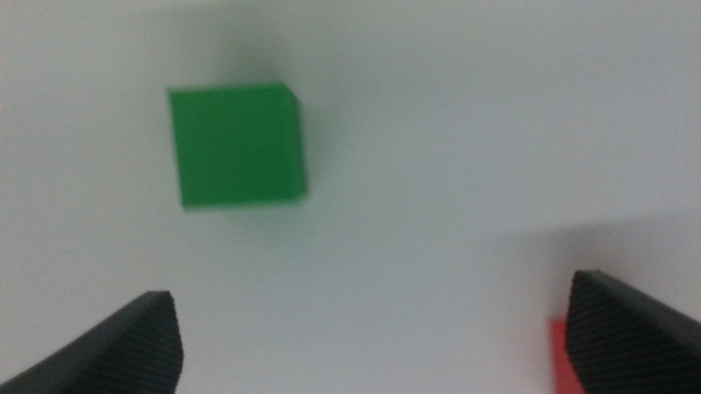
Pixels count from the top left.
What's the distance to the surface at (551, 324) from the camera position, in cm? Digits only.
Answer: 26
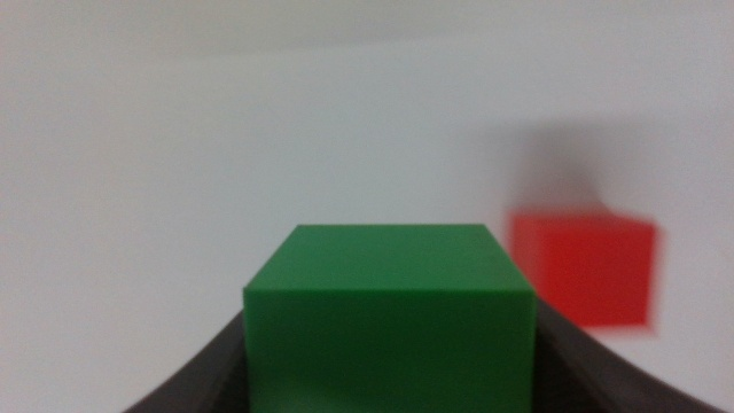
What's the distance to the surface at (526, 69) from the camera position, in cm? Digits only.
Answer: 25
